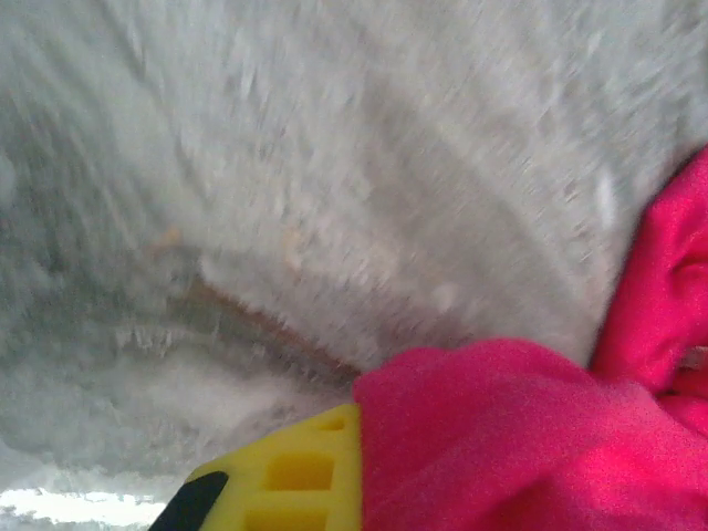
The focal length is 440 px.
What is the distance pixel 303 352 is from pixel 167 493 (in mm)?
48

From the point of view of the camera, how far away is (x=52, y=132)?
0.08 m

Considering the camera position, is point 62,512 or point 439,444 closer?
point 439,444

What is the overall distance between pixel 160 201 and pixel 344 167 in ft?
0.16

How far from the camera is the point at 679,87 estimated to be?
236 mm

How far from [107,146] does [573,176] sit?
0.18 m

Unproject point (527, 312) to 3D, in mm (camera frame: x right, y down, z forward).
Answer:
(72, 20, 186)

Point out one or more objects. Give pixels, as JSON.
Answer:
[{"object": "red cloth", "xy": [520, 443]}]

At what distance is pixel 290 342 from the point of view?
11.9cm

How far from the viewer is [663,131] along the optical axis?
0.23 metres

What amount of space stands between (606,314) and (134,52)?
9.54 inches

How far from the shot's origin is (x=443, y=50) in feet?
0.43

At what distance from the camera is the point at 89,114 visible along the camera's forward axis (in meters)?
0.08

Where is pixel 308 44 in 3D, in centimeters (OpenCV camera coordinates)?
(-1.3, -5.5, 10.7)

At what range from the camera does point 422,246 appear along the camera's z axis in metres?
0.14

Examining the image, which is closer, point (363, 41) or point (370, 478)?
point (370, 478)

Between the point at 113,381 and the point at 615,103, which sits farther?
the point at 615,103

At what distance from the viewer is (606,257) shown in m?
0.22
